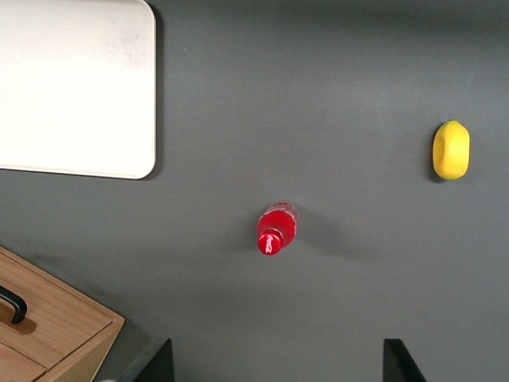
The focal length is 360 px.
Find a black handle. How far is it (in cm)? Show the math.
Pixel: (1, 292)
Edge pixels: (3, 287), (23, 320)
Size in pixels = sqrt((23 - 3)^2 + (320 - 287)^2) = 39 px
Actual size ≈ 5.3 cm
Depth = focal length * actual size / size in pixels = 360 * 5.3 / 39 = 48.9 cm
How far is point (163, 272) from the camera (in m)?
0.62
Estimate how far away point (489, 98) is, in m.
0.54
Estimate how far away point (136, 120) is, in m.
0.57
